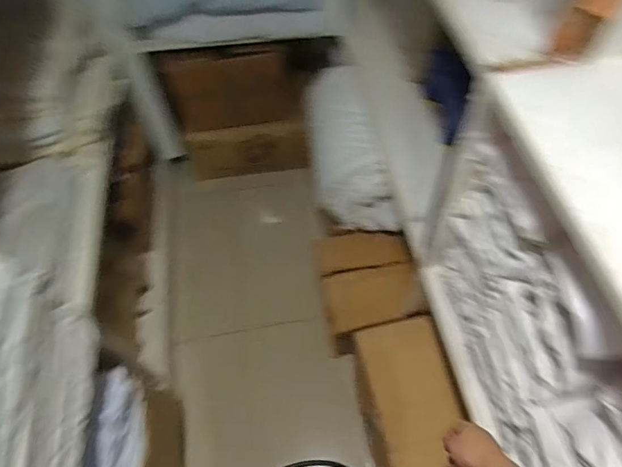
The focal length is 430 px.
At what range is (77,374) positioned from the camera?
784 mm

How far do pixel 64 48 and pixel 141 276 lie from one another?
666 millimetres

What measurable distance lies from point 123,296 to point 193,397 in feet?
1.203

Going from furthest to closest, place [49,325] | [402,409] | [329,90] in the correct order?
[329,90] → [402,409] → [49,325]

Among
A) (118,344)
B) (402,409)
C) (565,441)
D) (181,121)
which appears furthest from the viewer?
(181,121)

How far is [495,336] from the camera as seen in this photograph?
679mm

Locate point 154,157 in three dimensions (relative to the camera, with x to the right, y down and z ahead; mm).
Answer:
(-591, -288, 1710)

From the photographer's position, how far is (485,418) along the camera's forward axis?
74.6 centimetres

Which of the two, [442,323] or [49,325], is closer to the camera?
[49,325]

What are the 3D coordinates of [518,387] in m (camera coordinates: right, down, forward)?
(0.318, 0.237, 0.632)

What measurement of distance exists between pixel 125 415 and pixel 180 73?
107.0 cm

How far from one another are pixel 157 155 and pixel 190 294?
0.603 m

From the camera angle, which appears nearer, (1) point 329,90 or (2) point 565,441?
(2) point 565,441

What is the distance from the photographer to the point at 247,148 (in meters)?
1.866

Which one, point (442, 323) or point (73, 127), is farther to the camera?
point (73, 127)

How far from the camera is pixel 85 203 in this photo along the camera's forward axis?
39.93 inches

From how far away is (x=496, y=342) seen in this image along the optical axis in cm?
67.6

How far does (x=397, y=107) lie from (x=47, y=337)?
1.038m

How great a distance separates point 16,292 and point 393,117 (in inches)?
39.76

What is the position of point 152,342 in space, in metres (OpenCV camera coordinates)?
(-0.487, 0.338, 1.395)

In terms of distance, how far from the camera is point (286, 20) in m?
1.423

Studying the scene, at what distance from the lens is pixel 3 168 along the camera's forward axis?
982 mm

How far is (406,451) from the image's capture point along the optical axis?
97.6 centimetres
